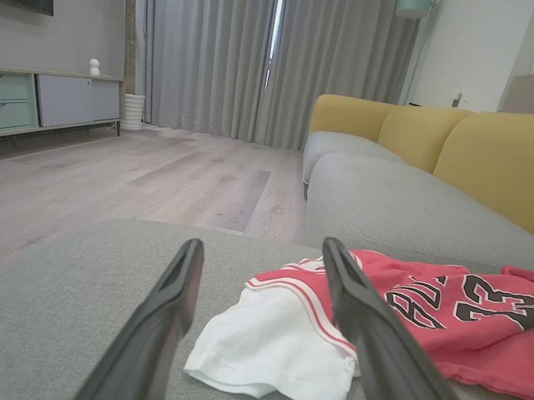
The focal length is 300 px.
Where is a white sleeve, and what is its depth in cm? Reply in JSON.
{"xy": [262, 353], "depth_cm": 23.6}
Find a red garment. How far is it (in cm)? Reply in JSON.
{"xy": [462, 310], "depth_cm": 31.1}
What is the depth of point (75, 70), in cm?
247.5
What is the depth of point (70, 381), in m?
0.202
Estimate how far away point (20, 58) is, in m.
1.969
